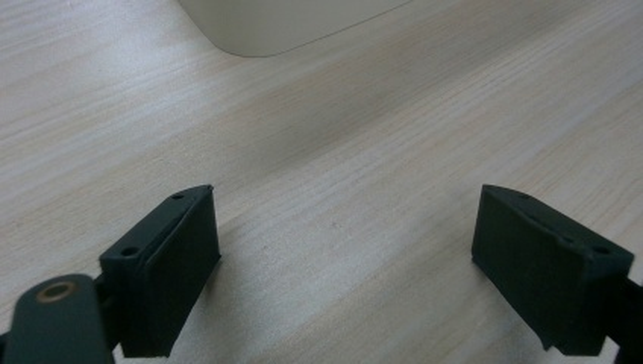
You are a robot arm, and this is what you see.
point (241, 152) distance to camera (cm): 12.3
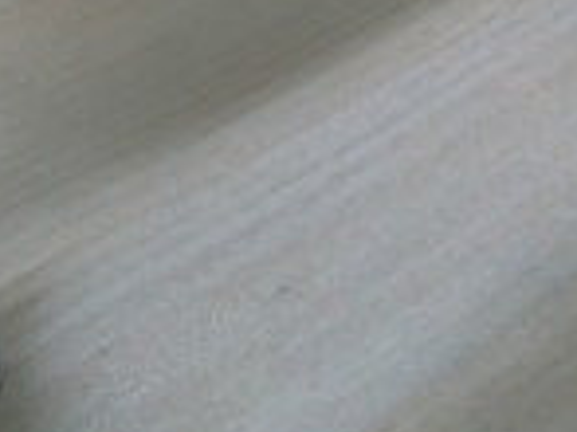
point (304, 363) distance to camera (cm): 10.6
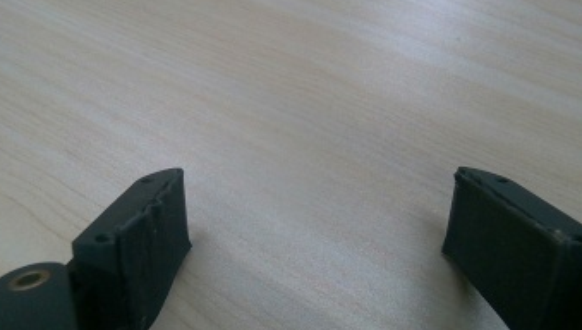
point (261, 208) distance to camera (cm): 11.6
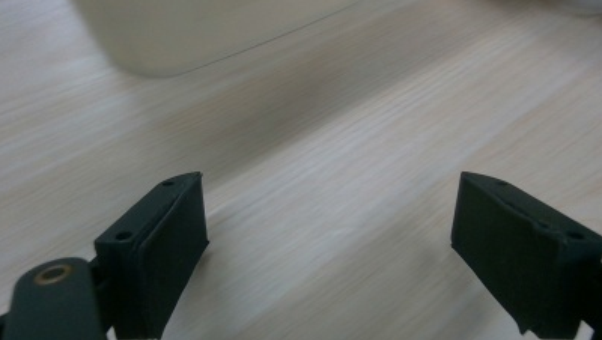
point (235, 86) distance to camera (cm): 14.1
